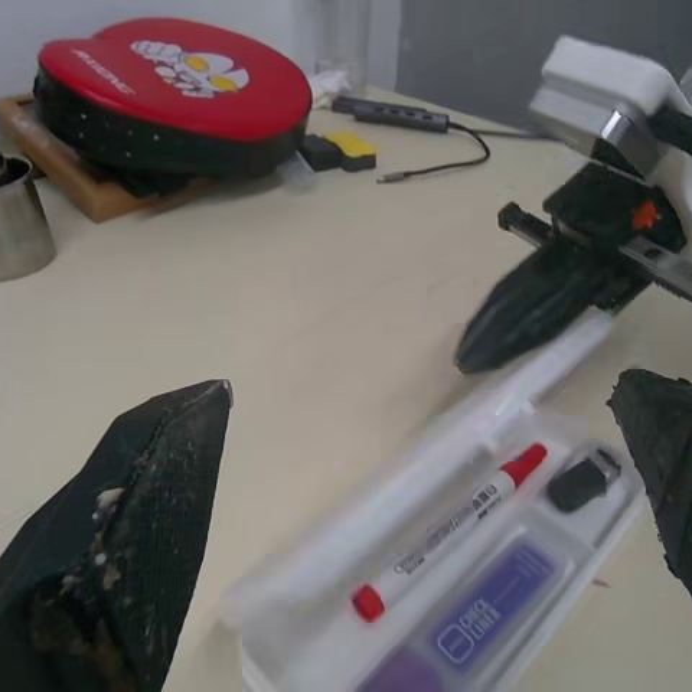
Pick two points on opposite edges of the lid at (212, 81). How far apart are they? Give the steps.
Actual size ≈ 21.4 cm
Opposite edges: (51, 42), (310, 105)
Size in the image = √((310 − 51)² + (105 − 42)²) = 267 px
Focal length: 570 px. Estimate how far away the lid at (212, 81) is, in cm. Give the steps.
Distance = focal length × actual size ÷ size in the image = 570 × 21.4 ÷ 267 = 45.7 cm
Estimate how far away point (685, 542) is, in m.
0.08
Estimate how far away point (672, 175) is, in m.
0.23
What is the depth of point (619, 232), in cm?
22.7
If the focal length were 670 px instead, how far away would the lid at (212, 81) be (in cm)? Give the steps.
Distance = focal length × actual size ÷ size in the image = 670 × 21.4 ÷ 267 = 53.7 cm
